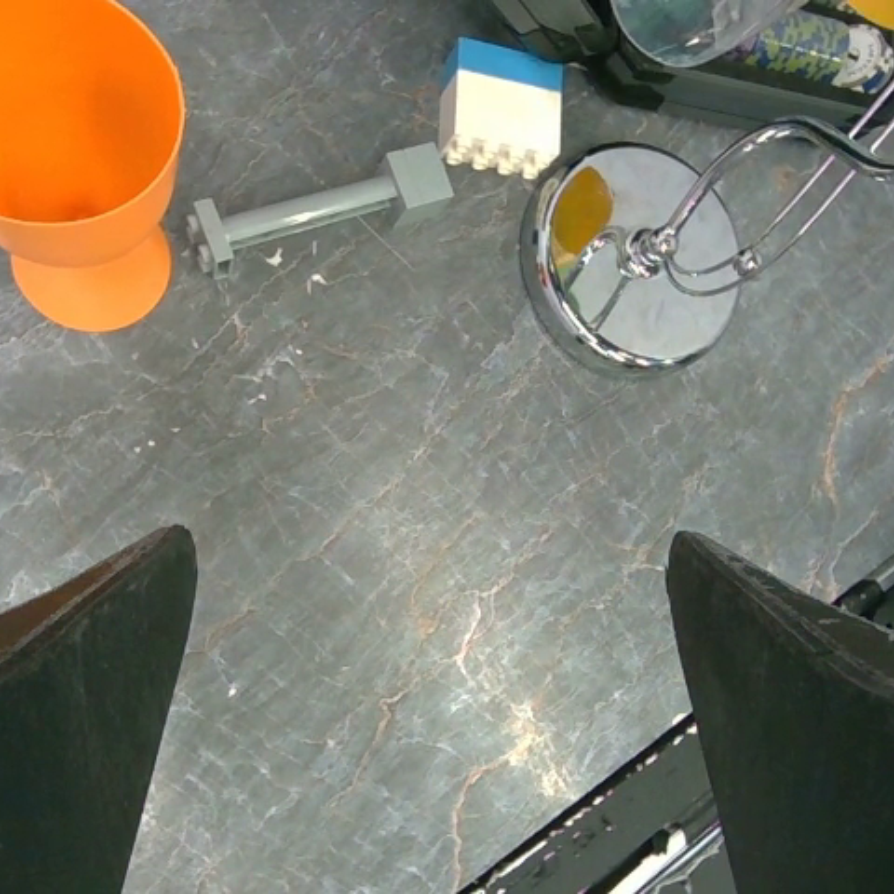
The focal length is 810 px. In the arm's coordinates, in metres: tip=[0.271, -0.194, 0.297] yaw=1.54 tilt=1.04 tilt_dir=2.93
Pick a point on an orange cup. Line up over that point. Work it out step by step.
Orange cup: pixel (34, 82)
Spot straight below the gripper: (277, 554)
Offset right in the image ≈ -0.103 m
Offset up in the image ≈ 0.167 m
Image right, in the arm's axes = (cos(yaw), sin(yaw)) = (cos(1.54), sin(1.54)) = (0.031, 1.000)
Image up, in the arm's axes = (-sin(yaw), cos(yaw)) = (-1.000, 0.031)
Move = offset right × image right + offset up × image up = -0.103 × (0.031, 1.000) + 0.167 × (-1.000, 0.031) = (-0.170, -0.098) m
Target = tip + move = (0.271, -0.194) + (-0.170, -0.098) = (0.101, -0.292) m
Length of the move = √((-0.170)² + (-0.098)²) = 0.196 m
Lined up to begin with (within 0.02 m)? 0.196 ≥ 0.02, so no
